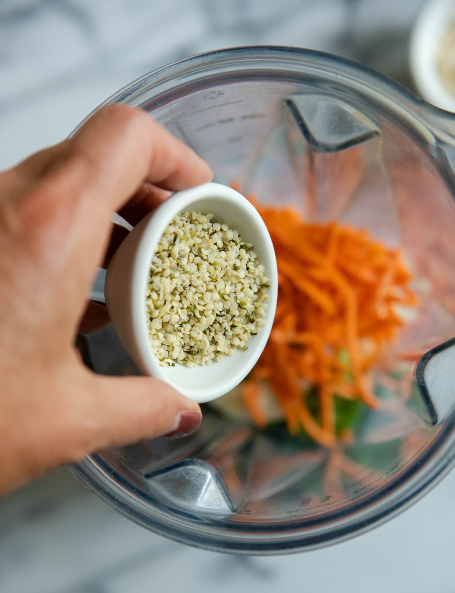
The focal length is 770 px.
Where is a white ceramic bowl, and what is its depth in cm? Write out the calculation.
Pixel: (136, 283)
Edges: (175, 388), (197, 187)
Size in pixels = sqrt((197 - 175)^2 + (388 - 187)^2) = 202 px
Real size: about 6.0 cm
Depth = focal length * real size / size in pixels = 770 * 6.0 / 202 = 22.9 cm
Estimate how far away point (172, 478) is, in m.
0.27
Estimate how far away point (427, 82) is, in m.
0.32
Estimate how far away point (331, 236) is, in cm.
30.6
